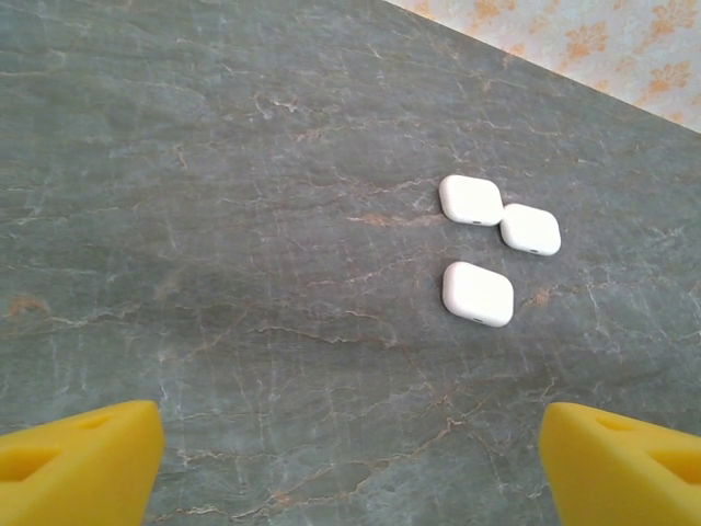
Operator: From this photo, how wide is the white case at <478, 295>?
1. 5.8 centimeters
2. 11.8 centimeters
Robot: 1.
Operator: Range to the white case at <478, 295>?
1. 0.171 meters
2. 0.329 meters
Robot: 2.
